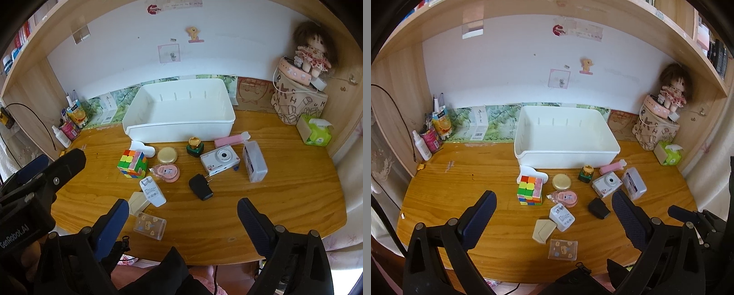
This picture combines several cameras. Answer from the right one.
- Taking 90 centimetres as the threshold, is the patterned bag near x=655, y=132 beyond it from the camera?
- No
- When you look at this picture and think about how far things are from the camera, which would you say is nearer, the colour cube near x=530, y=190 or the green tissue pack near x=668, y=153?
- The colour cube
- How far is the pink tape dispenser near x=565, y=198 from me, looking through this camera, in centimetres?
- 34.3 centimetres
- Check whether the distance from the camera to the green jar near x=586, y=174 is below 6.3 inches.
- No
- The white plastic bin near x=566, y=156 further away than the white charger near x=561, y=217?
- Yes
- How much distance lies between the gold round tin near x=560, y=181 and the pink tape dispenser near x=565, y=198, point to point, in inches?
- 2.1 inches
